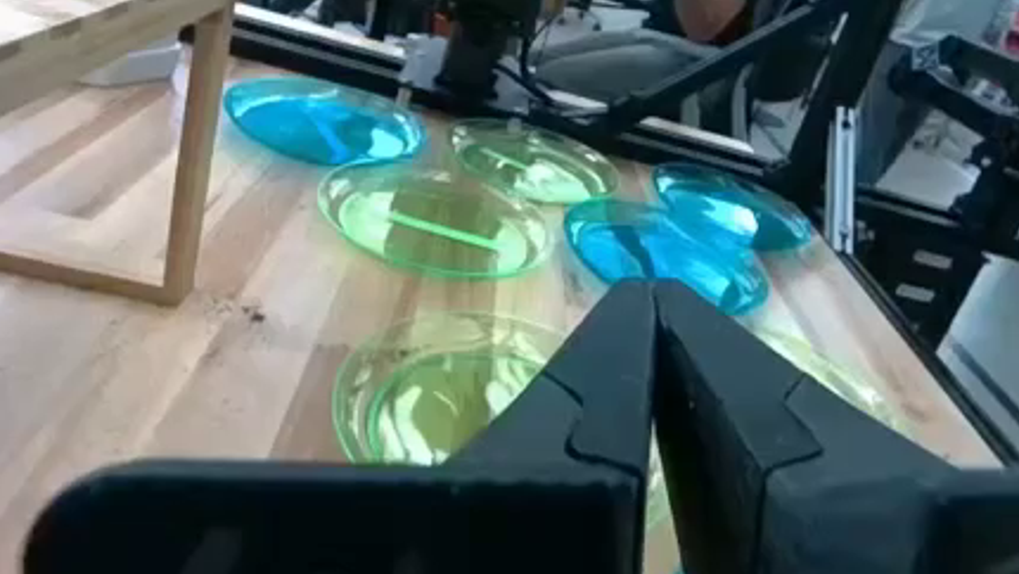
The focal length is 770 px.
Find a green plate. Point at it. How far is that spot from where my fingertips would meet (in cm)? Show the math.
Where the fingertips would meet: pixel (659, 313), depth ~ 11.0 cm
Green plate: pixel (517, 157), depth ~ 68.4 cm
Ahead = object depth - fingertip depth = 68.4 - 11.0 = 57.4 cm
Right of the fingertips ~ -7.2 cm
Down from the fingertips ~ -3.8 cm
Total distance = sqrt(ahead**2 + right**2 + down**2) = sqrt(57.4**2 + (-7.2)**2 + (-3.8)**2) = 58.0 cm
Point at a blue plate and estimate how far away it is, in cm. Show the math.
Position in the image: (626, 240)
Edges: (564, 227), (764, 278)
Span in pixels = sqrt((764 - 564)**2 + (278 - 227)**2) = 206 px
True span ~ 16.0 cm
Distance from the camera = focal length * true span / span in pixels = 770 * 16.0 / 206 = 59.8 cm
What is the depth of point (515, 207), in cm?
58.9
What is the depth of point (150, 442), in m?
0.292
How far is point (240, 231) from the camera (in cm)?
44.7
